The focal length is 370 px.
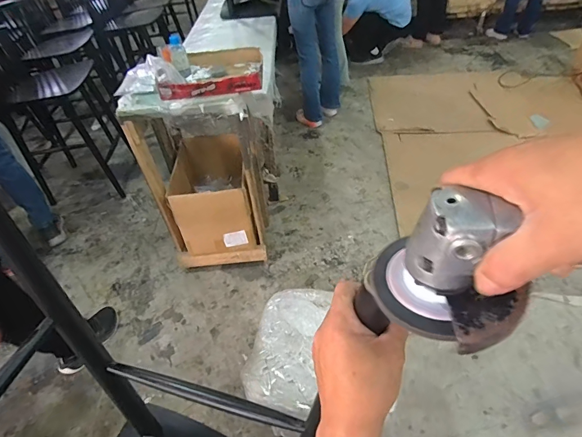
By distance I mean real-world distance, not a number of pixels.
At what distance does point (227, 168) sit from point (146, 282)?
0.700 meters

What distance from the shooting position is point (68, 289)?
181.4cm

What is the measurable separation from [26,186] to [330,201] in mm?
1585

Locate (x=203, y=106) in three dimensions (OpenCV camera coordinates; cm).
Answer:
(-28.7, -36.6, 122.2)

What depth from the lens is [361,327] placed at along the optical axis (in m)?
0.311

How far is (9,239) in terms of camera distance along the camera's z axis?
17.27 inches

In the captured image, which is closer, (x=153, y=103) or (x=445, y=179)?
(x=445, y=179)

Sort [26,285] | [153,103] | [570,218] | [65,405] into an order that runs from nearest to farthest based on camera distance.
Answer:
[570,218] → [26,285] → [153,103] → [65,405]

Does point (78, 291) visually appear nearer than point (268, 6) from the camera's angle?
Yes

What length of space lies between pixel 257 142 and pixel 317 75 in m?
1.113

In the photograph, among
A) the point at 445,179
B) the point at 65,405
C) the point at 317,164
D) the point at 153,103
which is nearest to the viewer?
the point at 445,179

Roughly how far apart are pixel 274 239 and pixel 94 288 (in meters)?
0.910

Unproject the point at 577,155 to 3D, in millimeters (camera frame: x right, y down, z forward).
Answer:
(147, -32, 192)

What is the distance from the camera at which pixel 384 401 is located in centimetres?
29.4

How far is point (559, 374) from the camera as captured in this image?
130.9 cm

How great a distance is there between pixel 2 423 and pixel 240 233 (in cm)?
111.7

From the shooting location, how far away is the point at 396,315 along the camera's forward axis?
268 millimetres

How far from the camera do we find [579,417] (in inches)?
47.05

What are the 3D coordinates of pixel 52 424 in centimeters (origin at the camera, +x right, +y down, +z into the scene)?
(-85.0, 73.4, 133.1)

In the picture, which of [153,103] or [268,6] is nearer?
[153,103]

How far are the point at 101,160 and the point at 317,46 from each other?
5.071 ft

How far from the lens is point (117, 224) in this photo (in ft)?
6.951

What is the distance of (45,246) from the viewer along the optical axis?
2.018 m
